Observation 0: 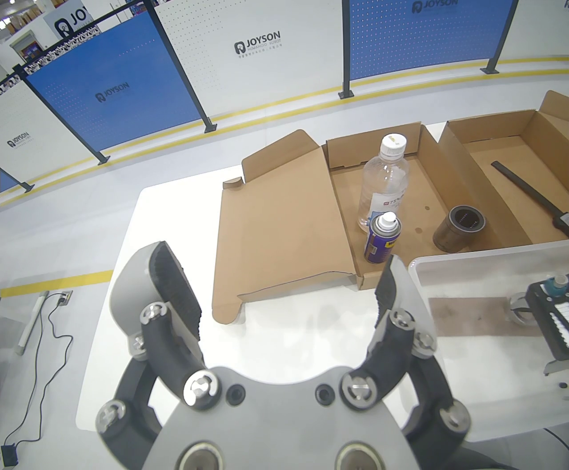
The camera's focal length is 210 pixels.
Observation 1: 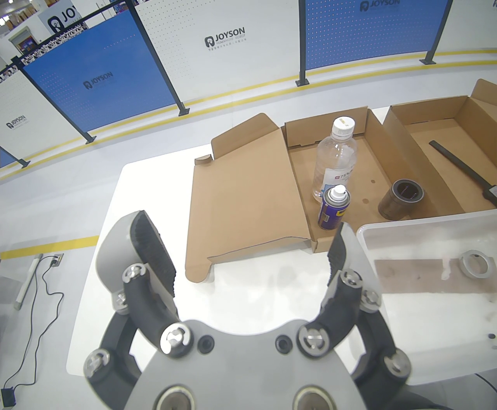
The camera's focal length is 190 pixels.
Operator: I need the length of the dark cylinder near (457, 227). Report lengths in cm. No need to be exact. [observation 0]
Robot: 8
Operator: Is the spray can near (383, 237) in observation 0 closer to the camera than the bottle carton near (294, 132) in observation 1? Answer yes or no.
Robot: Yes
